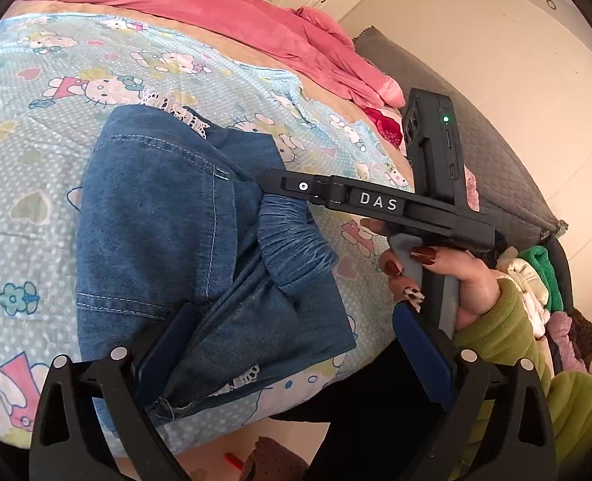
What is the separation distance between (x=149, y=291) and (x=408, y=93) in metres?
1.789

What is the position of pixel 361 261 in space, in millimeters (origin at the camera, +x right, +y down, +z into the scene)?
(72, 23, 259)

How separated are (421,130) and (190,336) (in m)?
0.184

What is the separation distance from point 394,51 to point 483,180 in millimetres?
1264

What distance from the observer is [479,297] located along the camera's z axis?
0.145m

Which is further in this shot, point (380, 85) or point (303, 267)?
point (380, 85)

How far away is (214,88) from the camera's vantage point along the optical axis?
278mm

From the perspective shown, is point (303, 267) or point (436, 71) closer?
point (303, 267)

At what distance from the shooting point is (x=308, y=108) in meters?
0.461

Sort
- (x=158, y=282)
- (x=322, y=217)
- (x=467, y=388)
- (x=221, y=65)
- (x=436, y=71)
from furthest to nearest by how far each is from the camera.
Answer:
(x=436, y=71) → (x=221, y=65) → (x=322, y=217) → (x=158, y=282) → (x=467, y=388)

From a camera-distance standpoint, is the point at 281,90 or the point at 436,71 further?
the point at 436,71

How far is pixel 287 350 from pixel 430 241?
123 mm

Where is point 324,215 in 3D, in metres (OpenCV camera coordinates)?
(0.031, -0.027, 0.261)

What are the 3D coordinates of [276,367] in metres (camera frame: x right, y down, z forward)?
(-0.012, 0.078, 0.135)

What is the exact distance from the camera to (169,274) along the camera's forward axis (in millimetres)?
111

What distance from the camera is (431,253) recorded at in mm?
148

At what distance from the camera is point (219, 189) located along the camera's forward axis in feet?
0.457

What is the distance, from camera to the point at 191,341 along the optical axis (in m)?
0.103

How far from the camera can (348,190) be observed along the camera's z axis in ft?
0.428

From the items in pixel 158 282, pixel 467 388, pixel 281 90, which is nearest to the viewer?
pixel 467 388

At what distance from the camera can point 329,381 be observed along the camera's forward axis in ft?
0.617

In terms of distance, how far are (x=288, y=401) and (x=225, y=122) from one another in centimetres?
28.9

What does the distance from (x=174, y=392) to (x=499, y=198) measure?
1.444 meters
